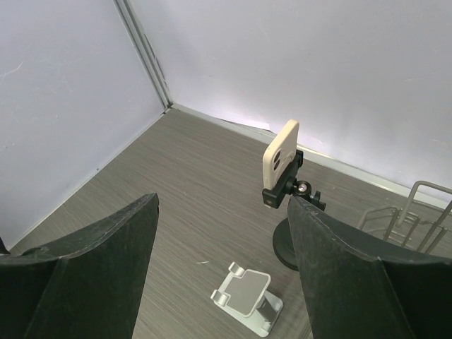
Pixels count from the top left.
Q1. How far does the hand need to go straight ahead to be even with the white phone stand at column 242, row 296?
A1. 31 mm.

Q2. How far does the hand need to go straight ahead to be even with the black round-based pole stand at column 283, row 245?
A2. 138 mm.

Q3. Is the black round-based pole stand at column 283, row 245 left or right of the robot hand?
A3. Right.

Q4. Which side of the fingers is the white phone stand at column 242, row 296 on, and how far over?
A4. 25 mm to the right.

